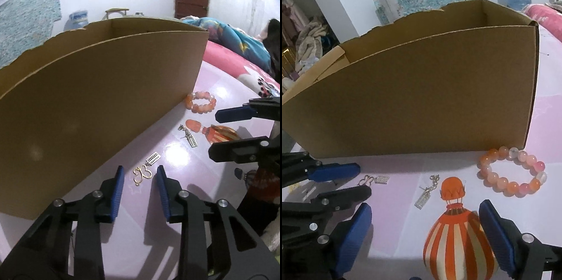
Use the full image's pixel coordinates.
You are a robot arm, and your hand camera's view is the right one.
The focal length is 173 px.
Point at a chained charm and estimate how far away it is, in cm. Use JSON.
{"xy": [426, 194], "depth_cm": 15.2}
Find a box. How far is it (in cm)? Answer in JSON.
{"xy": [426, 92], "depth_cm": 11.0}
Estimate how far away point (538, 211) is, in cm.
10.8
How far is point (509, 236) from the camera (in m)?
0.073
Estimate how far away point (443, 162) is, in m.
0.165
